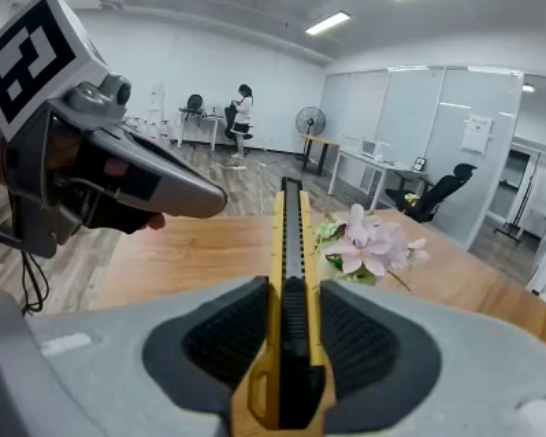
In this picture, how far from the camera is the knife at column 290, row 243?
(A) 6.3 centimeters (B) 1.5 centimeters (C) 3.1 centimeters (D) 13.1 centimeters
(D)
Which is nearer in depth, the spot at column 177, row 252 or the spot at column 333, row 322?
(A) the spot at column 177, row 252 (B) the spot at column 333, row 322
(B)
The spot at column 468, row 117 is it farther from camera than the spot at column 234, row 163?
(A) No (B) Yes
(A)
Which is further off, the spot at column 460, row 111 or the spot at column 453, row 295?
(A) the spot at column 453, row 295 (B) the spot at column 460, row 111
(B)
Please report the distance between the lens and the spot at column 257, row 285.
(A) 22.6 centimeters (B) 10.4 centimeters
(B)
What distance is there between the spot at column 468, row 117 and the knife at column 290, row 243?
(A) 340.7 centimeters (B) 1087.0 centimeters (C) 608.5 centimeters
(A)
